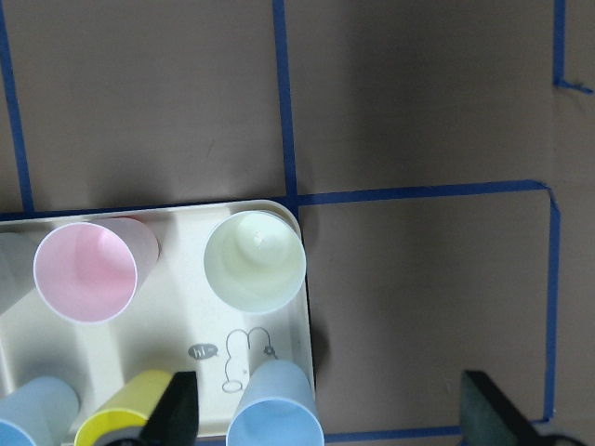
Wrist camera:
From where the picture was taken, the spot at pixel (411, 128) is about 38.0 centimeters away.
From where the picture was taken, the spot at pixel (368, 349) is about 41.6 centimeters away.
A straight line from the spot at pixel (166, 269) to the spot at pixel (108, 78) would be 17.5 centimeters long.
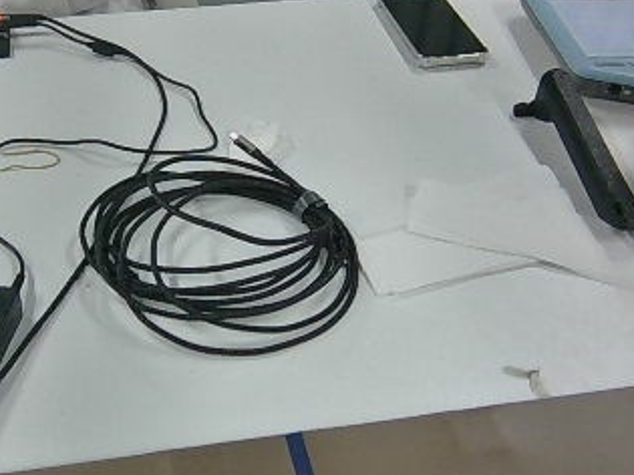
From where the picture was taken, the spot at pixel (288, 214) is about 80.0 centimeters away.
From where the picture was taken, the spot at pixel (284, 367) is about 67.4 centimeters away.
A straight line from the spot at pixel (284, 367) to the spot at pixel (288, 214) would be 16.9 centimeters long.
